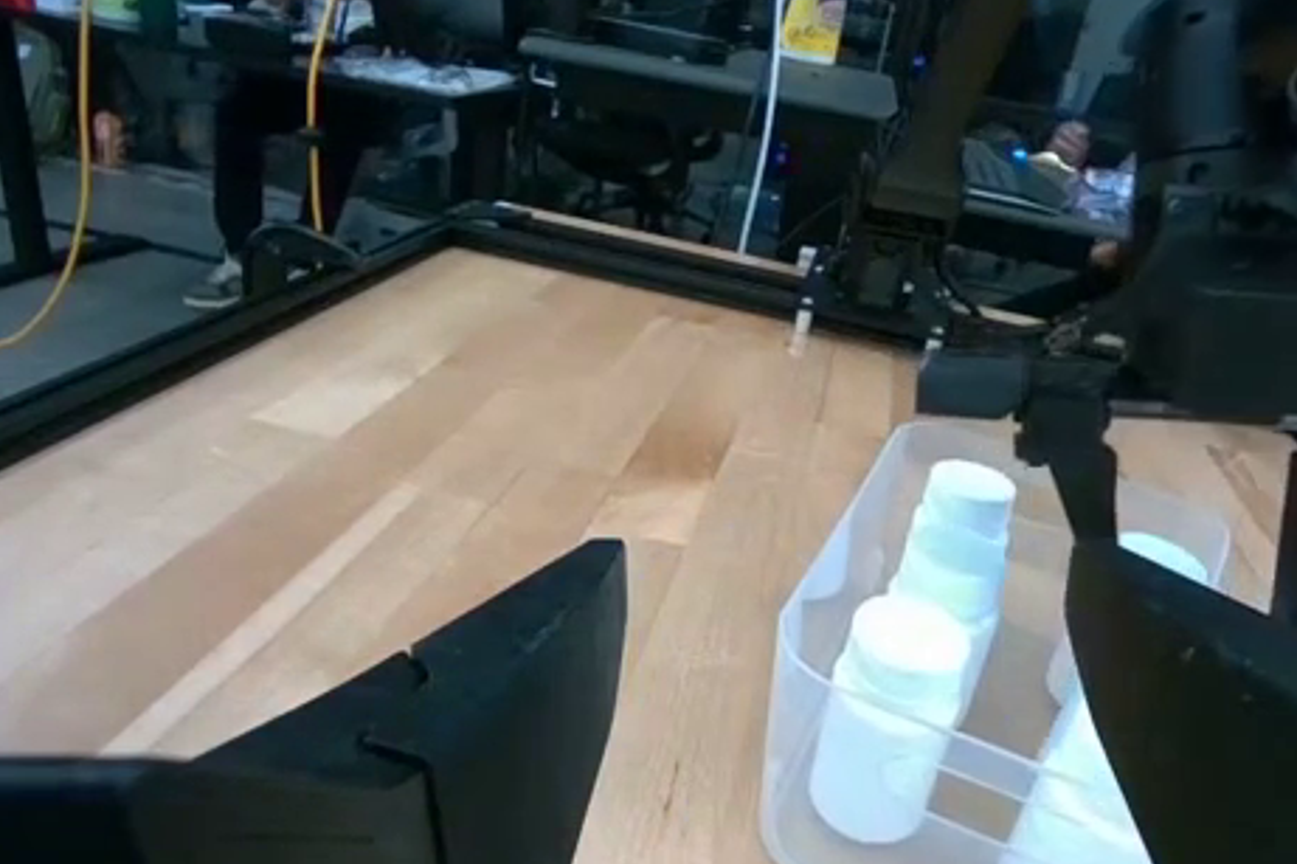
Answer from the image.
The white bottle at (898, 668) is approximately 3.2 cm in width.
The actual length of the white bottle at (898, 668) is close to 7.3 cm.
